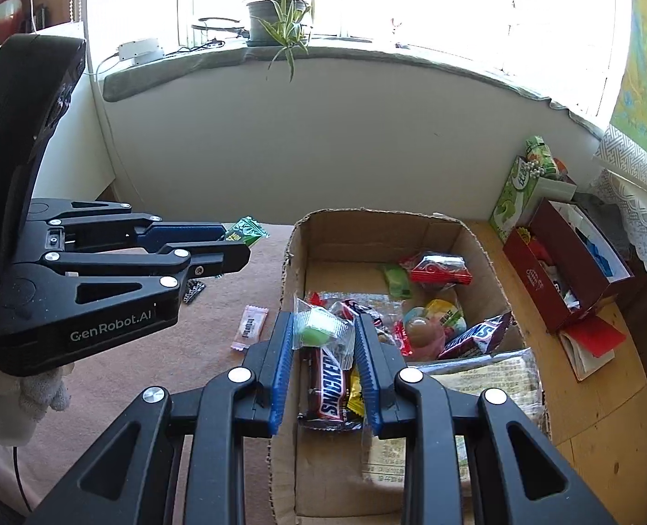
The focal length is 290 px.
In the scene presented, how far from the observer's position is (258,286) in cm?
27.9

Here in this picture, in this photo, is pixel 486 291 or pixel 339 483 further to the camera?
pixel 486 291

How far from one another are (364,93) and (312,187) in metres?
0.281

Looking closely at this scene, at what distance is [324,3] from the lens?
0.870 meters

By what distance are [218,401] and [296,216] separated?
756 millimetres

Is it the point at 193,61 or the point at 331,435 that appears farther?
the point at 193,61

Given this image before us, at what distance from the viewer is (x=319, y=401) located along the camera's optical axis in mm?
179

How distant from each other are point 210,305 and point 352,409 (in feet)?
0.540

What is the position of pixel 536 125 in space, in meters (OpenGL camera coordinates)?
(0.592, 0.369, -0.555)

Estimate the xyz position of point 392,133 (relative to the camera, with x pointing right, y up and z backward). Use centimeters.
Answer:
(16.6, 30.9, -62.1)

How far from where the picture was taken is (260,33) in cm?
46.5

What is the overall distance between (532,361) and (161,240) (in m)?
0.240

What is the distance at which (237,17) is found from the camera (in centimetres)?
85.7

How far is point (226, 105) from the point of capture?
563mm

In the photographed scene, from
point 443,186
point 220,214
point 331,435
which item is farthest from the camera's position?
point 220,214

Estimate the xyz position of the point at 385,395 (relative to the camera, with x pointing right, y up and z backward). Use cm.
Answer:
(1.7, -3.7, -7.2)

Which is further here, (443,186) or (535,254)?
(443,186)

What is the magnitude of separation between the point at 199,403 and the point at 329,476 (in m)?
0.149

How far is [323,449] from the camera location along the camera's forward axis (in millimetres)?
170

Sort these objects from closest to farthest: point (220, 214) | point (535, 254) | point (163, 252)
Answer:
1. point (163, 252)
2. point (535, 254)
3. point (220, 214)

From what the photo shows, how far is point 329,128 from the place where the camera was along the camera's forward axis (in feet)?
2.018

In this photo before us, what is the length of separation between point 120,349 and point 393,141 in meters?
0.677

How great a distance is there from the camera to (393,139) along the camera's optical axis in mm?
632
